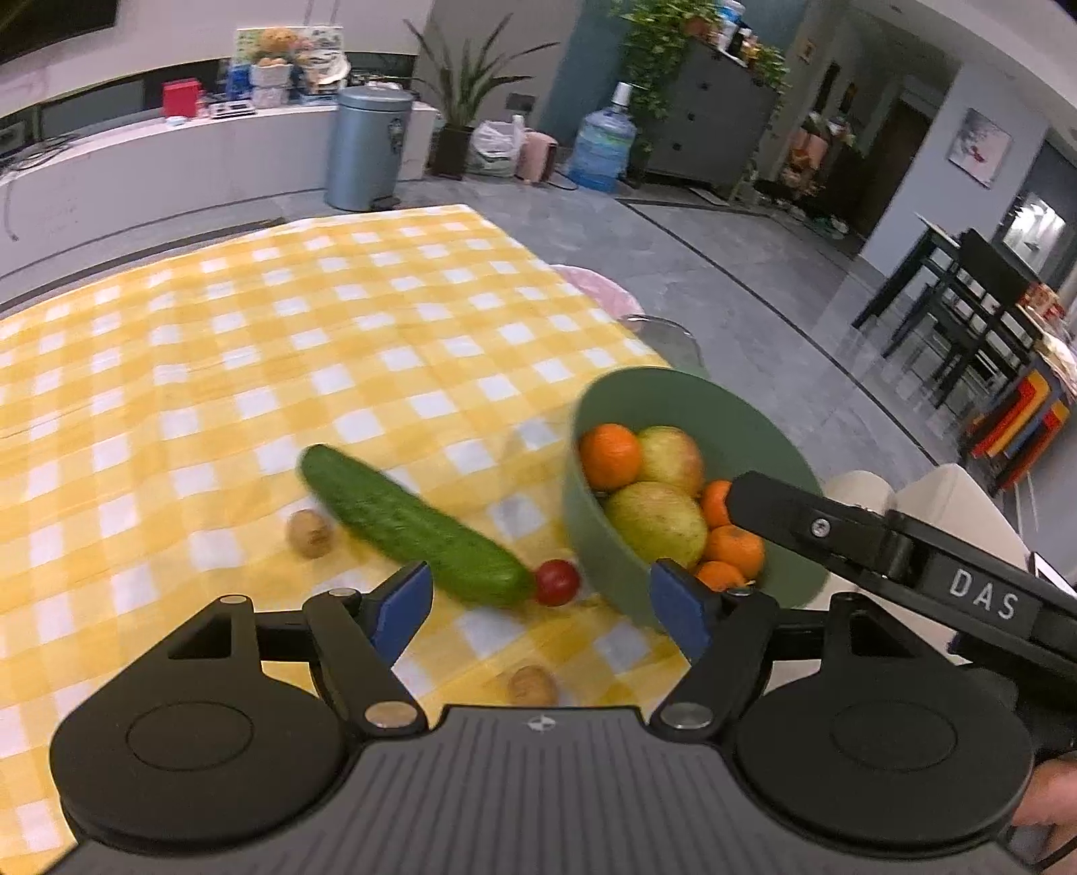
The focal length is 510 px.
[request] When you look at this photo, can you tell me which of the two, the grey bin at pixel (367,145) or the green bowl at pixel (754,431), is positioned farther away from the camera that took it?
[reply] the grey bin
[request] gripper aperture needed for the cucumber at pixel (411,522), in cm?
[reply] roughly 3.7 cm
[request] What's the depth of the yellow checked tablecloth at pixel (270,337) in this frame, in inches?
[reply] roughly 14.8 in
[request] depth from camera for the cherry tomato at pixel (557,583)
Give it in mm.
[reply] roughly 284 mm
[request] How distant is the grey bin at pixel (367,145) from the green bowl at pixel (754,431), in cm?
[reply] roughly 145.6 cm
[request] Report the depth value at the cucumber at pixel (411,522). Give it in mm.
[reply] roughly 266 mm
